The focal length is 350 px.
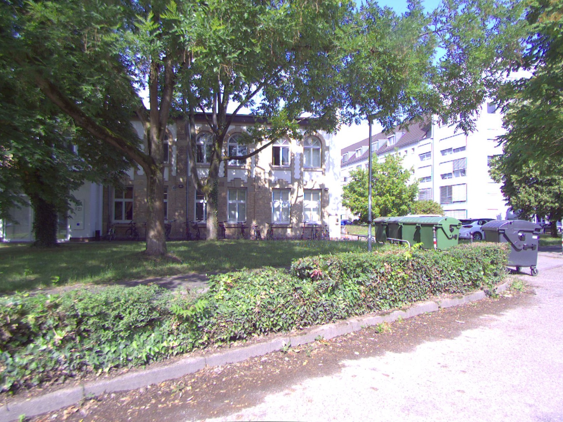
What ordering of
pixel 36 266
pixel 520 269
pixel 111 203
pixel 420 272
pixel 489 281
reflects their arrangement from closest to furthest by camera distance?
pixel 420 272
pixel 489 281
pixel 36 266
pixel 520 269
pixel 111 203

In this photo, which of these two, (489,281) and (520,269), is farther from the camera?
(520,269)

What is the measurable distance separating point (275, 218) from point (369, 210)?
730 inches

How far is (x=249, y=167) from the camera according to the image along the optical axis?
22.8 meters

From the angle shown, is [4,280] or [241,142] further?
[241,142]

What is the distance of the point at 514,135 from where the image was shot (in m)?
16.0

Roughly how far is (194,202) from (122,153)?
839 cm

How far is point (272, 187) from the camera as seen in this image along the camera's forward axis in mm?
23026

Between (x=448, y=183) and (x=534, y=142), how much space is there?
34.7m

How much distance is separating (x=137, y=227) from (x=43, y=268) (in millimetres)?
13298

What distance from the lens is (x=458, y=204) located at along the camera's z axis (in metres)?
45.0

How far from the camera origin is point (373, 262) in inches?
196

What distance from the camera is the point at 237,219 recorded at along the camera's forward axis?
22783 mm

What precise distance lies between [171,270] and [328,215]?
17.2 meters

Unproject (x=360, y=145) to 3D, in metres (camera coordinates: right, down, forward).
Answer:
(15.67, -12.68, 70.23)

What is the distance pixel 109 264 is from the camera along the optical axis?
8.06 meters

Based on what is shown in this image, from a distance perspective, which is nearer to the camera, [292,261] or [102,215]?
[292,261]

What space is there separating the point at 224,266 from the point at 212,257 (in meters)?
1.36

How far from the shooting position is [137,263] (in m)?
8.22

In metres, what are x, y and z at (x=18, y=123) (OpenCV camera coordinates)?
(-6.95, -2.22, 8.87)

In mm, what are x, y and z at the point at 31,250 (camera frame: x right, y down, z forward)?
(-8746, 1334, 11719)

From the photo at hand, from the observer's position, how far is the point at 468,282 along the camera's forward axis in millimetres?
6464

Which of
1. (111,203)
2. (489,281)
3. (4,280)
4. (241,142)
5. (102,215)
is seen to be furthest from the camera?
(241,142)
